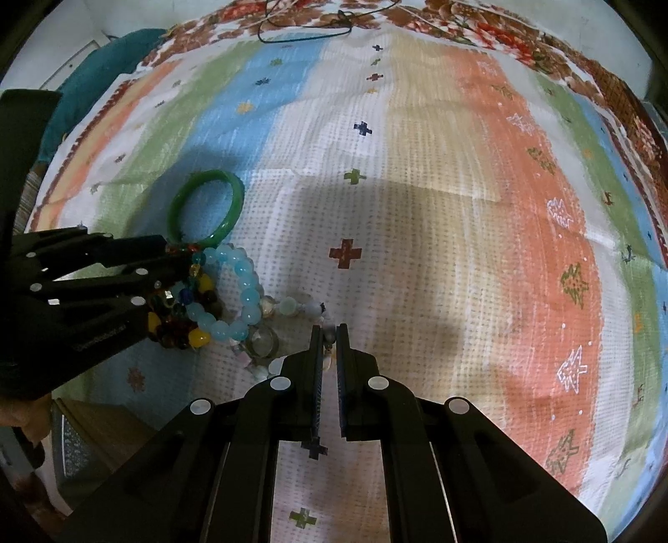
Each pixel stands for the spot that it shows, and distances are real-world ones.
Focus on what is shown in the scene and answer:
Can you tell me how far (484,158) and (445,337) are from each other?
159 mm

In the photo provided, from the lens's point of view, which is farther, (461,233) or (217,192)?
(217,192)

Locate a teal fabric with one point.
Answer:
[104, 54]

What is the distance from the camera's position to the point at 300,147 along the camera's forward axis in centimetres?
19.2

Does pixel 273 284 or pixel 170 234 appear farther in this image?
pixel 170 234

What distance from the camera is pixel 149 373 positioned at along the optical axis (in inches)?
5.53

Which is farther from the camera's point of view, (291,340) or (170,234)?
(170,234)

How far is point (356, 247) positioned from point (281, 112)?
16.1 cm

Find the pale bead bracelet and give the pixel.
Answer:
(292,304)

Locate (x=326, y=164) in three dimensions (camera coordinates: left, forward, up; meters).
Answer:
(0.005, 0.183, 0.082)

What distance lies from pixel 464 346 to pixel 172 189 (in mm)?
265

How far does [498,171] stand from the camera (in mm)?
174

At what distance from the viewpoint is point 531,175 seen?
174mm

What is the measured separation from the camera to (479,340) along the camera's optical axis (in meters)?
0.13

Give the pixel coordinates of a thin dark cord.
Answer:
[304,29]

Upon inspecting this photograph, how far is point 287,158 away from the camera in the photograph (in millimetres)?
191

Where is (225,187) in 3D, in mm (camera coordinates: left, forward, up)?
(88, 189, 69)

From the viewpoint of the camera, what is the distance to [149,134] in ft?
0.79

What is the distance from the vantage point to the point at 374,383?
0.244 feet

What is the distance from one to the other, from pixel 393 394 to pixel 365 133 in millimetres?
195
